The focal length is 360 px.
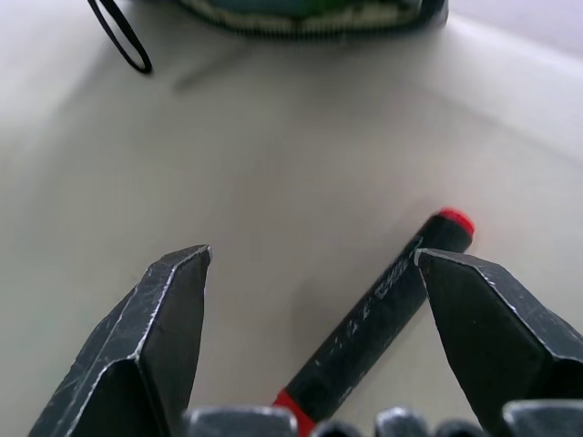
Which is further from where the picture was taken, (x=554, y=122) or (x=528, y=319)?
(x=554, y=122)

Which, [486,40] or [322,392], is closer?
[322,392]

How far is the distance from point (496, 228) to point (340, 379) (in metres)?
0.09

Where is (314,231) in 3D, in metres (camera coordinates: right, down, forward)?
(0.012, 0.006, 0.155)

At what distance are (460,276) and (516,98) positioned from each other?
0.13 meters

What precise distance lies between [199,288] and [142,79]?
16.1 cm

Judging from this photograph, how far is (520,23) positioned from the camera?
0.598ft

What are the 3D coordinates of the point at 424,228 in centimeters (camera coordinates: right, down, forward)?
(5.5, 0.4, 14.3)

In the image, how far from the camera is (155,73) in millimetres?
203

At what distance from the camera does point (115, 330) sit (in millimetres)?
61

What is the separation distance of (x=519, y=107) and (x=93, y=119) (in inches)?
8.62

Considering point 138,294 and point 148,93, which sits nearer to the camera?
point 138,294

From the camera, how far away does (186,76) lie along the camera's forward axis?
0.20m

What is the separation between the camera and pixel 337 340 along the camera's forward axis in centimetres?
12.7

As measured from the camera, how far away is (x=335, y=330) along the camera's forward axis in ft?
0.43

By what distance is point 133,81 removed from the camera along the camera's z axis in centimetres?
20.4

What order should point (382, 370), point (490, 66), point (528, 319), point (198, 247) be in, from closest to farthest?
point (528, 319)
point (198, 247)
point (382, 370)
point (490, 66)

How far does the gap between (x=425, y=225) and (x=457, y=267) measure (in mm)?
64

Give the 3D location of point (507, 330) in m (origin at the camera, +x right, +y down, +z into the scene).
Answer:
(0.040, 0.020, 0.065)

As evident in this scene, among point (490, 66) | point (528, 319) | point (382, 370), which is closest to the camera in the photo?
point (528, 319)

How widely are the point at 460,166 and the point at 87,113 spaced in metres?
0.20

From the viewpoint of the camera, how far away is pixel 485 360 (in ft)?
0.23

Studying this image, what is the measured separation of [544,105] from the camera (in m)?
0.16
